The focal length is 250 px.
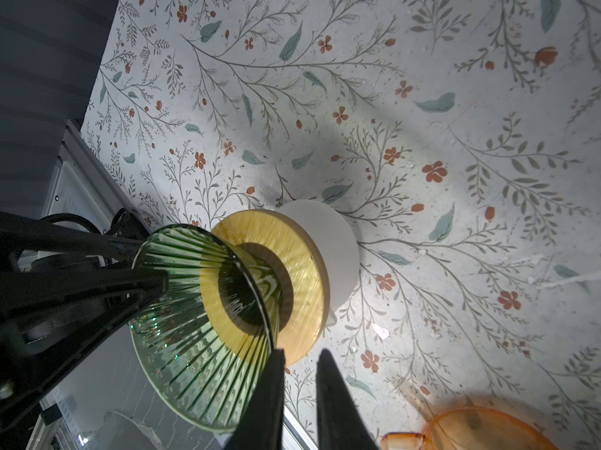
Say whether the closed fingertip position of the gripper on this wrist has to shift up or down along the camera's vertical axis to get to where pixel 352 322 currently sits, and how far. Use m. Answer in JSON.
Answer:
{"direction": "down", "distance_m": 0.039}

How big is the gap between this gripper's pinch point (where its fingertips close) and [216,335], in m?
0.09

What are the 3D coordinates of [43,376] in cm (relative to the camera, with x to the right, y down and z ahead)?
(-11.3, 6.3, 11.3)

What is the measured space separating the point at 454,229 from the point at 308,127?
0.15 meters

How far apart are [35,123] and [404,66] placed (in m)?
0.55

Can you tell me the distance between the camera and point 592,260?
0.548 ft

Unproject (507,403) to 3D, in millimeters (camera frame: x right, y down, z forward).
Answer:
(159, 128, 196)

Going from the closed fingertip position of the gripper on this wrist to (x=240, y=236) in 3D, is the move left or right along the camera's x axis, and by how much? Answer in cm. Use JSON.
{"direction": "left", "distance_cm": 3.9}

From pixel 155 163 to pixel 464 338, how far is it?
39.2 cm

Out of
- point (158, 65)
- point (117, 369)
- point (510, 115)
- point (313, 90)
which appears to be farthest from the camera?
point (117, 369)

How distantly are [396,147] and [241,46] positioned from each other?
0.19 m

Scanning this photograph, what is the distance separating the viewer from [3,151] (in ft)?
1.31

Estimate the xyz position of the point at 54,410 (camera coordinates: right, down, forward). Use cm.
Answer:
(-51.9, 36.7, 54.2)

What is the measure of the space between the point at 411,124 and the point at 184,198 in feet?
0.90

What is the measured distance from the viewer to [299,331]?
0.503ft

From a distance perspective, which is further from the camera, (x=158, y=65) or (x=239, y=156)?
(x=158, y=65)

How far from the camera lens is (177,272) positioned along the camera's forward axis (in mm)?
158

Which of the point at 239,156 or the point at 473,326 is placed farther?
the point at 239,156

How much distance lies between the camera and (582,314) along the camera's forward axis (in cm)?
17.2

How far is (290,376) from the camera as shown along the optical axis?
0.28m

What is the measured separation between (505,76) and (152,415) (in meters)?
0.57

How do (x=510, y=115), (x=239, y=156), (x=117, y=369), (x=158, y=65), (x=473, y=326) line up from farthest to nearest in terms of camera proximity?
(x=117, y=369) > (x=158, y=65) > (x=239, y=156) > (x=473, y=326) > (x=510, y=115)

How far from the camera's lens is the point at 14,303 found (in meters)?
0.09

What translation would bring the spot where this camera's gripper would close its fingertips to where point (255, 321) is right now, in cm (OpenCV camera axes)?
(-2.9, 1.1, 7.1)

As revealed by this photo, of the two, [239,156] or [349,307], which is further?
[239,156]

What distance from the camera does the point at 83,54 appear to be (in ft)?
1.28

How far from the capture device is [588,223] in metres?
0.17
